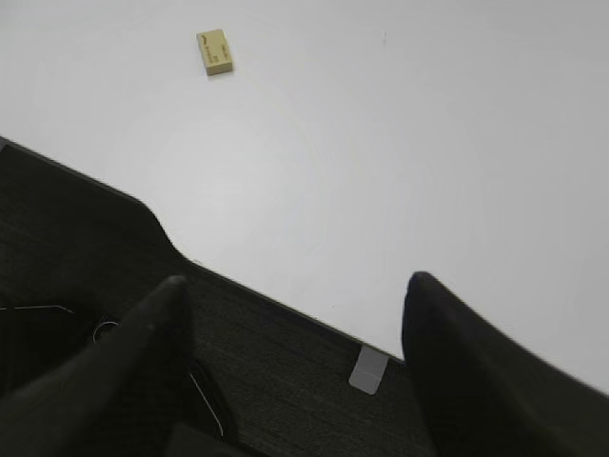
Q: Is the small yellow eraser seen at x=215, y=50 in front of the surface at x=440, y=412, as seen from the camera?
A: No
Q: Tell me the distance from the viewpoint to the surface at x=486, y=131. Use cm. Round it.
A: Roughly 37 cm
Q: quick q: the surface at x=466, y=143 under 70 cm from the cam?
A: Yes
